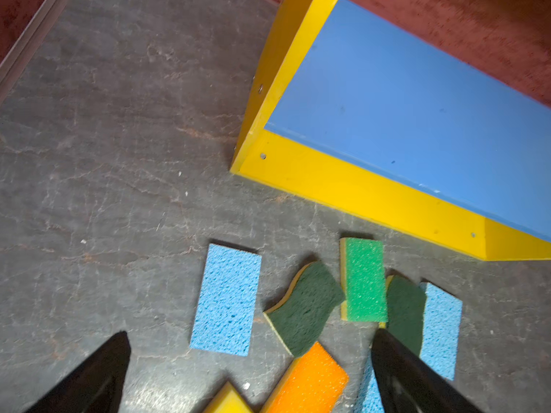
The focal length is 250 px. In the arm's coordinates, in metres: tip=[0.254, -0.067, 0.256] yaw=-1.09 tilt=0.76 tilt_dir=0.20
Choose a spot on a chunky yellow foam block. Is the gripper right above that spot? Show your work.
Chunky yellow foam block: at (227, 409)
Spot straight below the gripper: (200, 296)
Offset right in the picture ≈ 0.035 m
Offset up in the picture ≈ -0.115 m
Picture right, in the arm's axes = (cos(yaw), sin(yaw)) = (cos(-1.09), sin(-1.09)) = (0.462, -0.887)
Picture up, in the arm's axes = (-sin(yaw), cos(yaw)) = (0.887, 0.462)
Move = offset right * picture right + offset up * picture up = 0.035 * (0.462, -0.887) + (-0.115) * (0.887, 0.462) = (-0.086, -0.084) m
New position = tip + move = (0.254, -0.067) + (-0.086, -0.084) = (0.168, -0.151) m
Length of the move = sqrt((-0.086)^2 + (-0.084)^2) = 0.120 m
Lined up (within 0.02 m)? 0.120 >= 0.02, so no
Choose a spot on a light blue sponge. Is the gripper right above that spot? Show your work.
Light blue sponge: at (368, 396)
Spot straight below the gripper: (200, 296)
Offset right in the picture ≈ 0.234 m
Offset up in the picture ≈ -0.128 m
Picture right, in the arm's axes = (cos(yaw), sin(yaw)) = (cos(-1.09), sin(-1.09)) = (0.462, -0.887)
Picture up, in the arm's axes = (-sin(yaw), cos(yaw)) = (0.887, 0.462)
Move = offset right * picture right + offset up * picture up = 0.234 * (0.462, -0.887) + (-0.128) * (0.887, 0.462) = (-0.005, -0.267) m
New position = tip + move = (0.254, -0.067) + (-0.005, -0.267) = (0.249, -0.334) m
Length of the move = sqrt((-0.005)^2 + (-0.267)^2) = 0.267 m
Lined up (within 0.02 m)? 0.267 >= 0.02, so no
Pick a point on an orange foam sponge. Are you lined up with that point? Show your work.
Orange foam sponge: at (307, 391)
Spot straight below the gripper: (200, 296)
Offset right in the picture ≈ 0.141 m
Offset up in the picture ≈ -0.112 m
Picture right, in the arm's axes = (cos(yaw), sin(yaw)) = (cos(-1.09), sin(-1.09)) = (0.462, -0.887)
Picture up, in the arm's axes = (-sin(yaw), cos(yaw)) = (0.887, 0.462)
Move = offset right * picture right + offset up * picture up = 0.141 * (0.462, -0.887) + (-0.112) * (0.887, 0.462) = (-0.034, -0.177) m
New position = tip + move = (0.254, -0.067) + (-0.034, -0.177) = (0.220, -0.244) m
Length of the move = sqrt((-0.034)^2 + (-0.177)^2) = 0.180 m
Lined up (within 0.02 m)? 0.180 >= 0.02, so no
